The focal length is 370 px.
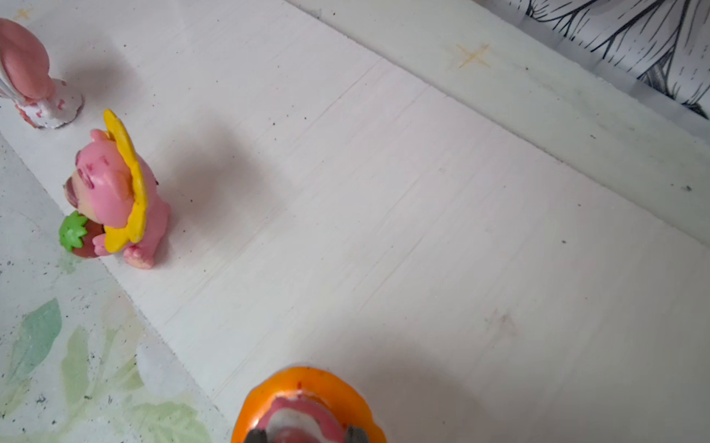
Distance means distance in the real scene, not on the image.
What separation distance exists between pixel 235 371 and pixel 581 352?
147 mm

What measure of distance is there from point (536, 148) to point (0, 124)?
1.070 feet

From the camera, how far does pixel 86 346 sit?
8.53 inches

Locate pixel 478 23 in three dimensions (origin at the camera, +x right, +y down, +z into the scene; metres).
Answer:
(0.106, -0.164, 0.353)

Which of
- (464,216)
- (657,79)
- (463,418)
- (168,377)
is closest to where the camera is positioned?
(463,418)

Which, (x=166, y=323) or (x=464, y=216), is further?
(x=464, y=216)

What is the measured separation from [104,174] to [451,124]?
17.5cm

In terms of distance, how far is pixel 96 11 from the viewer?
263mm

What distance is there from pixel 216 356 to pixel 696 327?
204 mm

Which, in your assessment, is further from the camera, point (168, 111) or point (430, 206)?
point (168, 111)

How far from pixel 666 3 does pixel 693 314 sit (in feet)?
0.795

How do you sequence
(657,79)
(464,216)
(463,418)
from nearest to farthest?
(463,418) < (464,216) < (657,79)

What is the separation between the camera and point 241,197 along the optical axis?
0.193 meters

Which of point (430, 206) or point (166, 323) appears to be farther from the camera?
point (430, 206)

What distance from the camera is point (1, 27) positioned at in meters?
0.174

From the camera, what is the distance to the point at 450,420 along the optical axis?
15.0cm

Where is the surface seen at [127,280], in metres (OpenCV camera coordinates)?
(-0.116, 0.028, 0.171)

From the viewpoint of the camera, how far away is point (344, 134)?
0.213 m

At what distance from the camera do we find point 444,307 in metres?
0.170

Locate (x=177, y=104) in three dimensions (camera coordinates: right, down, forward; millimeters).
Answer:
(-113, -69, 222)

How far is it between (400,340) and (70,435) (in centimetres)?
20.6

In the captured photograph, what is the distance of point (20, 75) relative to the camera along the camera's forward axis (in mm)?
175

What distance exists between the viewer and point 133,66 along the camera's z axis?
23.7 cm
